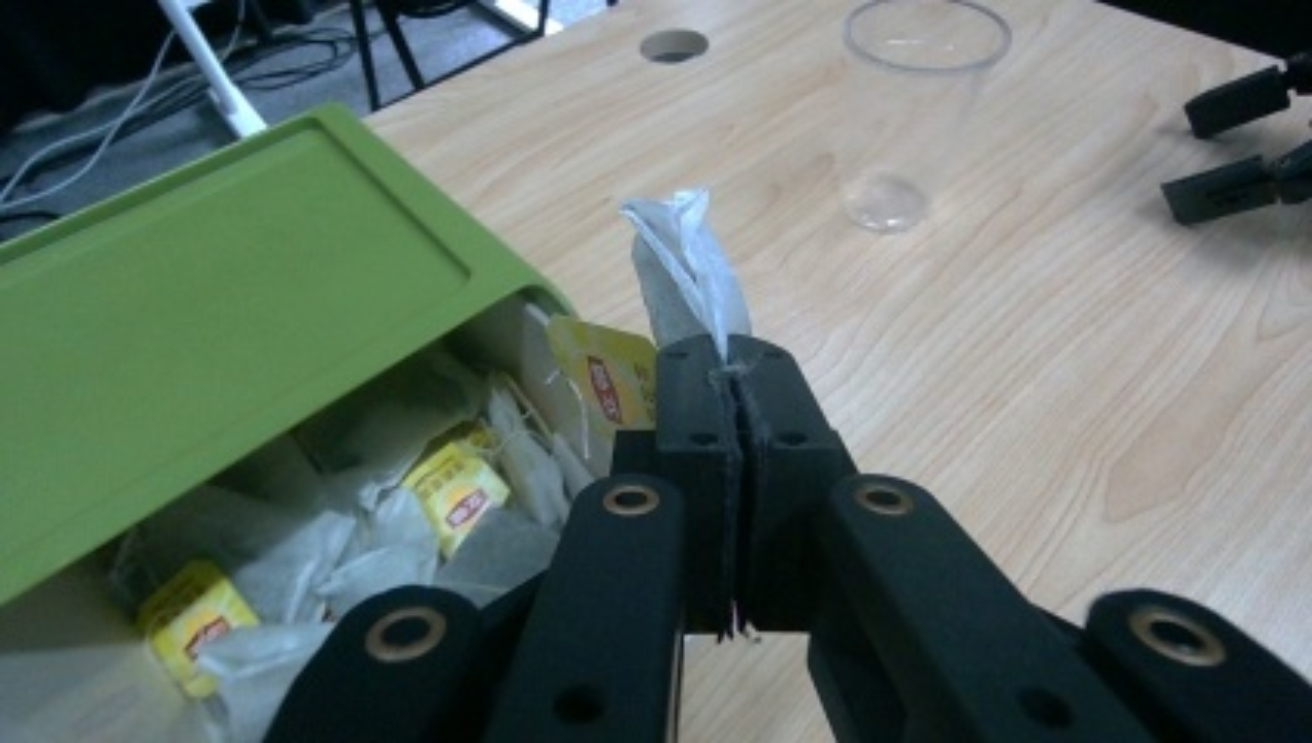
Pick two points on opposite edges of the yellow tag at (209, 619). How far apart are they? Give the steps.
Physical size ≈ 2.8 cm
Endpoints: (160, 662), (237, 595)
Apparent size = √((237 − 160)² + (662 − 595)²) = 102 px
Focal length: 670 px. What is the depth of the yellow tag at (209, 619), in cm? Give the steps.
Distance = focal length × physical size / apparent size = 670 × 2.8 / 102 = 18.4 cm
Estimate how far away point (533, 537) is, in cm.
20.1
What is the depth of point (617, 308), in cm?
33.5
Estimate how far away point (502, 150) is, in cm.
42.3
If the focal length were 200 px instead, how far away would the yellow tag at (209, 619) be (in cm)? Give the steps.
Distance = focal length × physical size / apparent size = 200 × 2.8 / 102 = 5.5 cm
